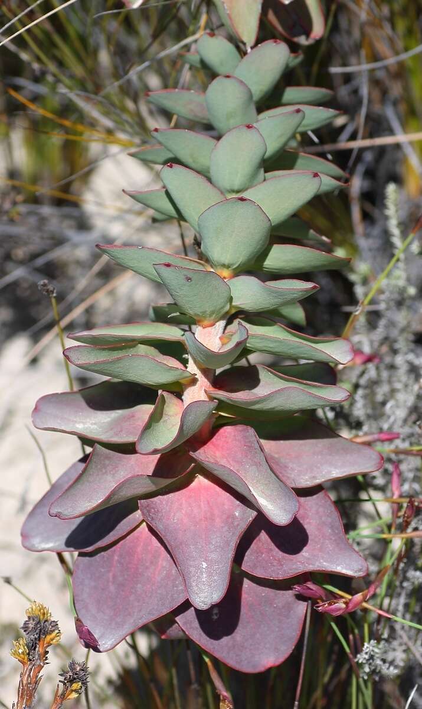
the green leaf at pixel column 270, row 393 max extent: 6.0 cm
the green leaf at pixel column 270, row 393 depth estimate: 40.1 cm
